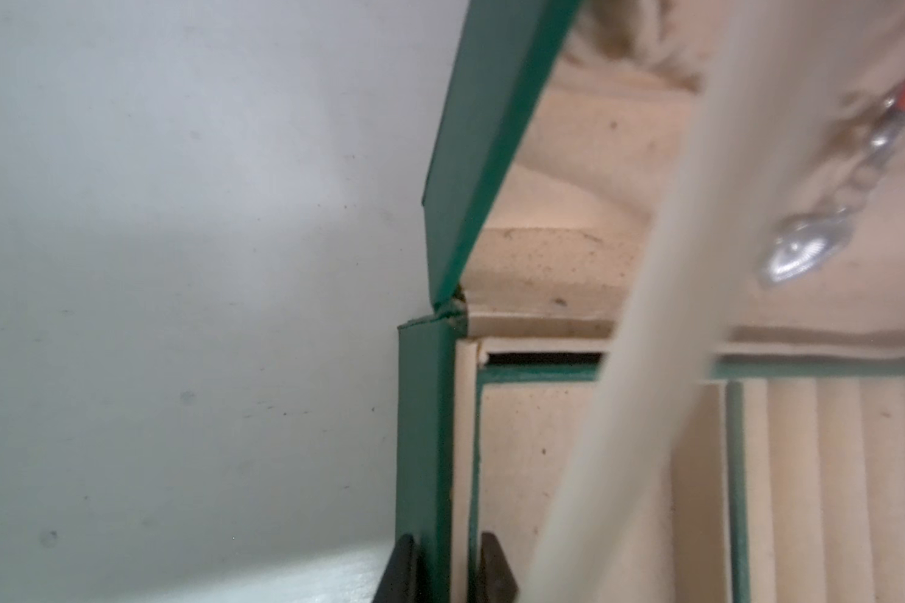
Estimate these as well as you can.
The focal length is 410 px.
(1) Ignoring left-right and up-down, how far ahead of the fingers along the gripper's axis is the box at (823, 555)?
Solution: 21 millimetres
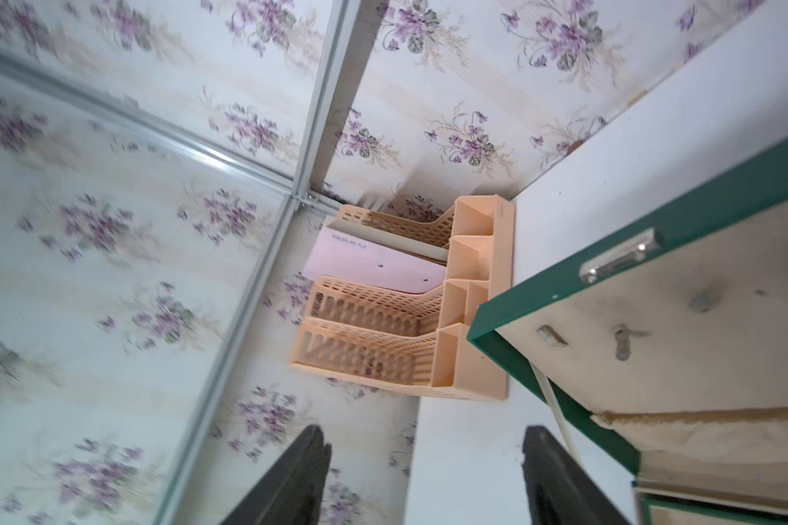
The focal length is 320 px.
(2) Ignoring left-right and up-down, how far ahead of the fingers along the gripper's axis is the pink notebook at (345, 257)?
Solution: 409 millimetres
